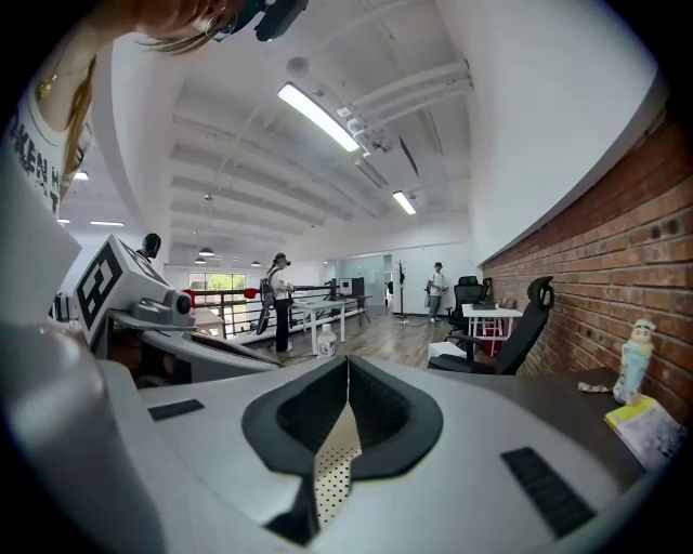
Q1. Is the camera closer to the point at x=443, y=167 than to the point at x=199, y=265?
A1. yep

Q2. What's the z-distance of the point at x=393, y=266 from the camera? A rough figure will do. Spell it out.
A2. five hundred seventeen centimetres

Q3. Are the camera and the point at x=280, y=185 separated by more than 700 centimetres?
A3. nope

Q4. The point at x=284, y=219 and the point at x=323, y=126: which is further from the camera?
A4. the point at x=284, y=219

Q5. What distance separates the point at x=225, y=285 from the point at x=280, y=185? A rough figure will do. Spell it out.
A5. three hundred ninety-three centimetres

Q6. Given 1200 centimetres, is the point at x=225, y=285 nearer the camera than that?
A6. yep

